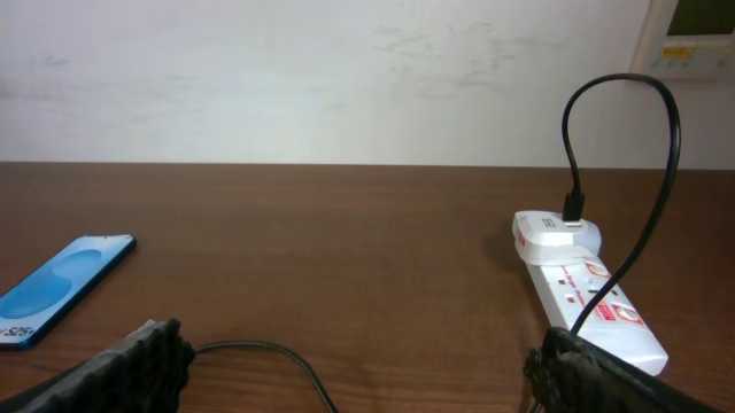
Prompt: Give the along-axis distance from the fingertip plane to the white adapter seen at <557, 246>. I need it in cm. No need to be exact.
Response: 22

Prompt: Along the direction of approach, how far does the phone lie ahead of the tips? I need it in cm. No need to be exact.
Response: 20

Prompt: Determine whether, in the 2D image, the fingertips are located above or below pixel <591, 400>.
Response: Above.

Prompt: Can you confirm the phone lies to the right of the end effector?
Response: No.

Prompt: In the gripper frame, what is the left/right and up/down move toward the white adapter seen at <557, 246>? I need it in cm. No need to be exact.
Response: right by 17, then down by 10

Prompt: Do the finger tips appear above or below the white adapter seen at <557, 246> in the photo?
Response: Below.

